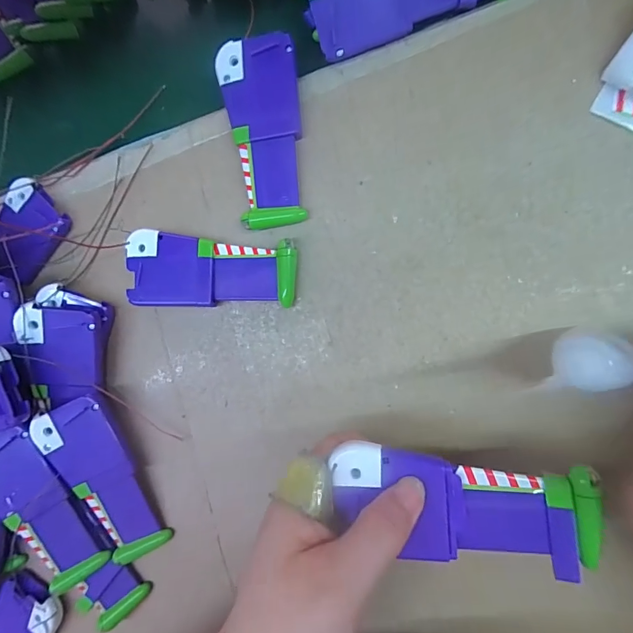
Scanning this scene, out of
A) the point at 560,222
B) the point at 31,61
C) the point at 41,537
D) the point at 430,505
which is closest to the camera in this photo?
the point at 430,505

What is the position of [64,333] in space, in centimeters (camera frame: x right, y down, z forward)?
(-17.2, 1.1, 25.9)

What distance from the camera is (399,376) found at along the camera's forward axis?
239 millimetres

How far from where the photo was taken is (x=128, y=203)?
0.281 metres

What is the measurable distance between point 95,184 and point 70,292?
8.4cm

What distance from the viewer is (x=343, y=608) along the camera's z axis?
0.152 meters

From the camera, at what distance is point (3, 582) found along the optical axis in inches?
11.53

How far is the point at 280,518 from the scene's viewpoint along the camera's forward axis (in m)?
0.178

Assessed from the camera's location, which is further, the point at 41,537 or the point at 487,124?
the point at 41,537

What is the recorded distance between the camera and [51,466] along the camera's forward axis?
10.36 inches

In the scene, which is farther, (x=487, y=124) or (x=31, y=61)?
(x=31, y=61)

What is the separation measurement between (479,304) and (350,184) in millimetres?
110

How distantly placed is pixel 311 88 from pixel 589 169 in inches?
6.89

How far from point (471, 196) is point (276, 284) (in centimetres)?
13.3

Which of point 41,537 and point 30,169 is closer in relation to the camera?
point 41,537

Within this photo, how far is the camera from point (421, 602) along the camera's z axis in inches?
9.99

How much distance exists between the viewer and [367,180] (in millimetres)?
243

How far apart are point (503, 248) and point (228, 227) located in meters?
0.177

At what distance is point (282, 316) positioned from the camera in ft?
0.843

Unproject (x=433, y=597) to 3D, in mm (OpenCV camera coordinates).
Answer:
(78, 188, 254)

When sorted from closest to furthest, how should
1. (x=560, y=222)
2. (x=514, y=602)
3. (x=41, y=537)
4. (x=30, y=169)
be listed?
(x=560, y=222) → (x=514, y=602) → (x=41, y=537) → (x=30, y=169)

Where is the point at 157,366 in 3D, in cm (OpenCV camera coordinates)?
(-11.5, 3.6, 27.6)

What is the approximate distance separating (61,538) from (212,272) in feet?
0.722
